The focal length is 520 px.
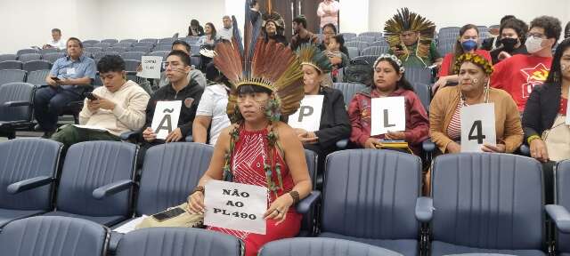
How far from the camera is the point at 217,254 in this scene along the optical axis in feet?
5.71

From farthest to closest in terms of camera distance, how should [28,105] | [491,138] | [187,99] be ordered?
[28,105]
[187,99]
[491,138]

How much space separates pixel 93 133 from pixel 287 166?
2.15 m

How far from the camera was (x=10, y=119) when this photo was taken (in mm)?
5723

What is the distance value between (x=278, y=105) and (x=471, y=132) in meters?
1.25

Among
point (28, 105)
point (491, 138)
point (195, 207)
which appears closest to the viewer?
point (195, 207)

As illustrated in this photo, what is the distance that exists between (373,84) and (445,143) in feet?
2.51

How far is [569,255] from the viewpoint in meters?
2.32

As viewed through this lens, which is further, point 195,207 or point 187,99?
point 187,99

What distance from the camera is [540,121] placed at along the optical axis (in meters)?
3.18

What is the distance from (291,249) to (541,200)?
1407 mm

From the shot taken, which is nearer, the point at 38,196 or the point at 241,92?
the point at 241,92

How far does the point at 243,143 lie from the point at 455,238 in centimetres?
113

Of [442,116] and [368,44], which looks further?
[368,44]

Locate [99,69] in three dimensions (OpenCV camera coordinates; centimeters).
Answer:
(-151, -48, 420)

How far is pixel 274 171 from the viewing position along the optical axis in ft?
8.32

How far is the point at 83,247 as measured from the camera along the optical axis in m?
1.91

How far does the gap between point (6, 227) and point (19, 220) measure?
55mm

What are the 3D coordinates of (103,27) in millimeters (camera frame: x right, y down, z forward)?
(-5970, -3330, 16984)

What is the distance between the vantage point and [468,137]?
3.05 metres

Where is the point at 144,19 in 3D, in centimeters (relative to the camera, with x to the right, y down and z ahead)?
(-469, -365, 1725)

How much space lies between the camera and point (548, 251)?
2.40 metres

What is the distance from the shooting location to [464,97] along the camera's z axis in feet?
10.9
